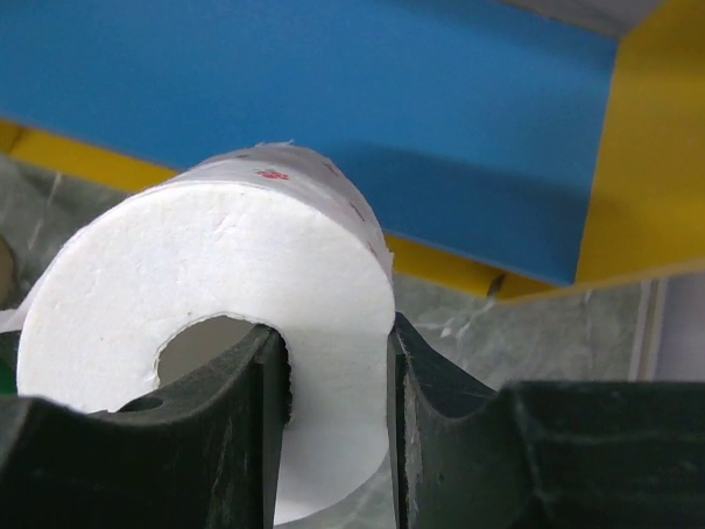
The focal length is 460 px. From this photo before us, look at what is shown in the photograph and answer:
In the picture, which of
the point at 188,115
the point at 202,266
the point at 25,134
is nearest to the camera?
the point at 202,266

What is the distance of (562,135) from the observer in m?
0.334

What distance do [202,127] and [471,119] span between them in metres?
0.188

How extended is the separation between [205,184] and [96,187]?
39.9 centimetres

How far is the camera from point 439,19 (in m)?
0.336

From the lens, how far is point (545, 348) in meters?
0.455

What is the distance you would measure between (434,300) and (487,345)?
0.069m

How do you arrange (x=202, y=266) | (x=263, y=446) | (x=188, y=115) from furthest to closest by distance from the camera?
(x=188, y=115) → (x=202, y=266) → (x=263, y=446)

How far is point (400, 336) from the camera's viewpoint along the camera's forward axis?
11.9 cm

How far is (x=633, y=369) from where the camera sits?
0.462 metres

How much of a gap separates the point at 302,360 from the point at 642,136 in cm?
28.0

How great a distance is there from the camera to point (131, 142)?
0.998 ft

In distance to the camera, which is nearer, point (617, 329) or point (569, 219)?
point (569, 219)

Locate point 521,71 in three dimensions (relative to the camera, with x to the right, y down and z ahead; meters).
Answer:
(0.126, -0.144, 0.338)

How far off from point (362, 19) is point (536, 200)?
18.2cm

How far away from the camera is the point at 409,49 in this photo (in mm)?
331

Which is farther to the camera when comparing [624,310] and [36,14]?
[624,310]

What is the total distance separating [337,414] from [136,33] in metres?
0.309

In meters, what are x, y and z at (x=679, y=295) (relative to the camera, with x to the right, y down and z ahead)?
(0.360, 0.034, 0.494)

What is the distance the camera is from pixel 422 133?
0.323 meters

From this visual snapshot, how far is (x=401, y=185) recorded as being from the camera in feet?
1.039

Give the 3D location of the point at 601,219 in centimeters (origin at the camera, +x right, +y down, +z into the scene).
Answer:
(16.9, -3.0, 30.8)
